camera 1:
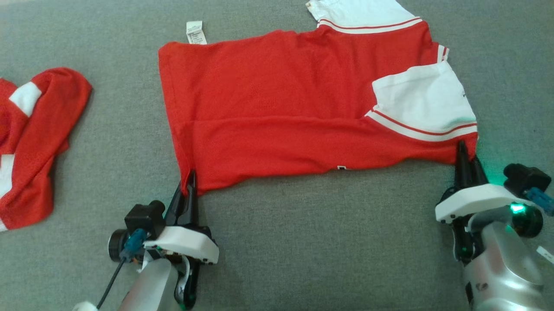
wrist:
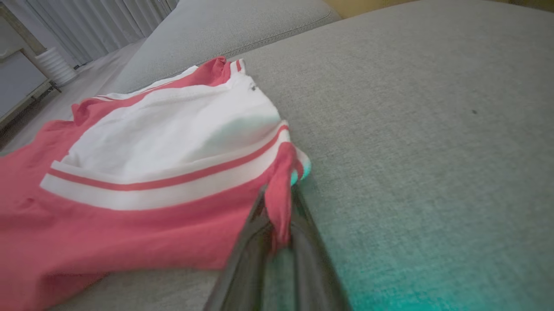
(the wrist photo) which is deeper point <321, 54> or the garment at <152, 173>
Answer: point <321, 54>
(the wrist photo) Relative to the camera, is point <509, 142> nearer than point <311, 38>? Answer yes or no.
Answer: yes
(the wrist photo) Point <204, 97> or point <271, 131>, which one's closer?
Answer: point <271, 131>
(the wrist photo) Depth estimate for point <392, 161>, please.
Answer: 10.0 centimeters
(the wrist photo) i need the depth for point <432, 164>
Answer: 9.5 centimeters
